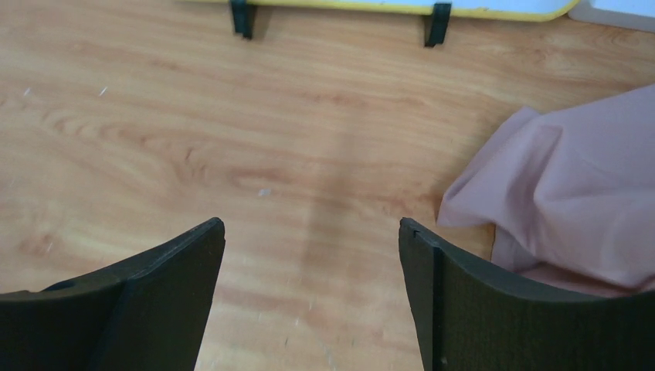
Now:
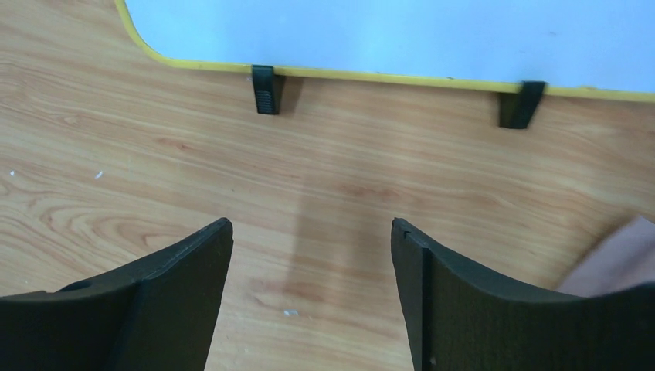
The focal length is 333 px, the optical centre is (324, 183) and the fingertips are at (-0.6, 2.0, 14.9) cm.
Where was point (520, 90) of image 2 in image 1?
[433, 10]
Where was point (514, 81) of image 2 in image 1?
[430, 4]
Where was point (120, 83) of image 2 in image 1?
[118, 16]
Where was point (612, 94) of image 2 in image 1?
[502, 14]
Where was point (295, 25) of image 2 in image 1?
out of view
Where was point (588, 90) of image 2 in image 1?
[483, 11]
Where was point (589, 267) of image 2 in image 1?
[488, 144]
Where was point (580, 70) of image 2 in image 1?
out of view
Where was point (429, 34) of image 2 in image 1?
out of view
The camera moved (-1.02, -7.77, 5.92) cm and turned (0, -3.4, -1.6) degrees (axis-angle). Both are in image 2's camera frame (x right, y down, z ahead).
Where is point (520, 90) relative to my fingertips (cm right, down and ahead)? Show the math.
Same point in image 1: (433, 10)
Lens distortion: small
With the camera's turn undone = (433, 10) rotated by (0, 3.4, 1.6) degrees = (460, 10)
Parallax in y = 10 − 90 = -80 px
Pixels from centre = 10 − 183 = -173 px
Depth = (focal length × move down − pixels from centre × move ahead) ÷ parallax = (333 × (-7.77) − (-173) × 5.92) ÷ (-80) = (-2587.41 − (-1024.16)) ÷ (-80) = -1563.25 ÷ (-80) = 19.5 cm
Right of the camera ≈ 11.6 cm
Down from the camera ≈ -5.6 cm
Offset = (right, down, depth) − fingertips = (11.6, -5.6, 19.5) − (-0.6, 2.0, 14.9) = (12.2, -7.6, 4.6) cm
Is that point where the fingertips would close? no
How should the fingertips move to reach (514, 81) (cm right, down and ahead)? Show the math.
Same point in image 1: (430, 4)
Lens distortion: small
With the camera's turn undone = (430, 4) rotated by (0, 3.4, 1.6) degrees = (457, 4)
Parallax in y = 4 − 81 = -77 px
Pixels from centre = 4 − 183 = -179 px
Depth = (focal length × move down − pixels from centre × move ahead) ÷ parallax = (333 × (-7.77) − (-179) × 5.92) ÷ (-77) = (-2587.41 − (-1059.68)) ÷ (-77) = -1527.73 ÷ (-77) = 19.8 cm
Right of the camera ≈ 11.4 cm
Down from the camera ≈ -6.2 cm
Offset = (right, down, depth) − fingertips = (11.4, -6.2, 19.8) − (-0.6, 2.0, 14.9) = (12.0, -8.2, 4.9) cm
Is that point where the fingertips would close? no
